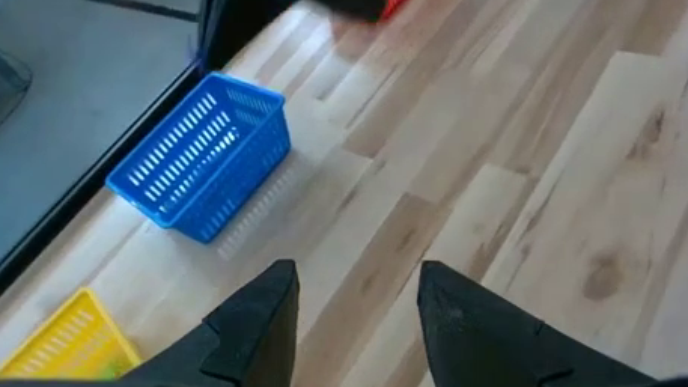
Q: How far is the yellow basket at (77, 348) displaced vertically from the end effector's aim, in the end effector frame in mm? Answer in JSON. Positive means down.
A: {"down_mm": 186}
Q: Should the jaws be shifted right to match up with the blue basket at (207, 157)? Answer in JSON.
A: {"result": false}
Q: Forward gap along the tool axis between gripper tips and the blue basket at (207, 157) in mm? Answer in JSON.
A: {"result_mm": 395}
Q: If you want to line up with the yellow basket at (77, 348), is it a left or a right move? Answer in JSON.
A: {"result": "left"}
